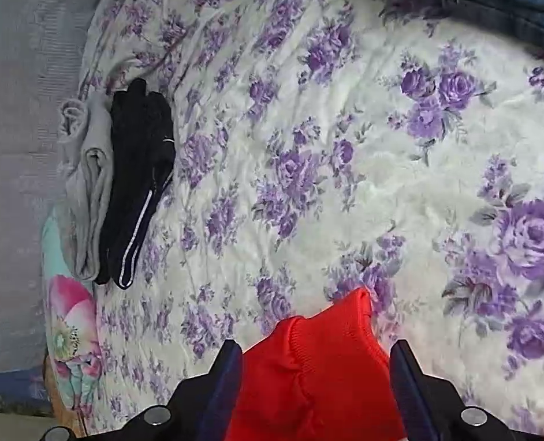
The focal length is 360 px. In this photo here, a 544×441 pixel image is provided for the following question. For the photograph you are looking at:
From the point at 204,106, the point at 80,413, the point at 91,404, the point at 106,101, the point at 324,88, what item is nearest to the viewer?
the point at 324,88

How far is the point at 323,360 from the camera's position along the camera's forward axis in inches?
6.15

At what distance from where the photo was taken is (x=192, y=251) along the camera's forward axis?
33.4 centimetres

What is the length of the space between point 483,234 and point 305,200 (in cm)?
11.4

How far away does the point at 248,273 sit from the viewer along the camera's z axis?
0.828ft

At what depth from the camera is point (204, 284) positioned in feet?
0.992

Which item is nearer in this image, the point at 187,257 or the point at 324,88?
the point at 324,88

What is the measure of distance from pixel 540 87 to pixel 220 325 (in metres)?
0.262

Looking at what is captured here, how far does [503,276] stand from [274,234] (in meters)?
0.150

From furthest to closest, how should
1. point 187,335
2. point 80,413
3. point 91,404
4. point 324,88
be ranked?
point 80,413 > point 91,404 > point 187,335 > point 324,88

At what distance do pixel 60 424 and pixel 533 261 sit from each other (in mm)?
1294

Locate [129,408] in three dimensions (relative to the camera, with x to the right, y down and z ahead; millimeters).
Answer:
(-243, 295, 487)

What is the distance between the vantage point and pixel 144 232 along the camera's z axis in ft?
1.537

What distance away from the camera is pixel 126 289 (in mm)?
530

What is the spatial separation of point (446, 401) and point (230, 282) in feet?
0.695

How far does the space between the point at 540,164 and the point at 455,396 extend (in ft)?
0.291

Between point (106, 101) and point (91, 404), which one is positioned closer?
point (106, 101)

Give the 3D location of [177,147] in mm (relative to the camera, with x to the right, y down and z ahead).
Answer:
(-116, -90, 416)

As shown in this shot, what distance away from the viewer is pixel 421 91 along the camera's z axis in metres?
0.152

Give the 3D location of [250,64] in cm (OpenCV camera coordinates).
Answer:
(-2.3, -14.1, 30.0)

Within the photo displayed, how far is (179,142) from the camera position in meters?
0.406

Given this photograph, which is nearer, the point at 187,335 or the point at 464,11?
the point at 464,11

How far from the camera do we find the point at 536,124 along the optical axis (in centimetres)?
10.4
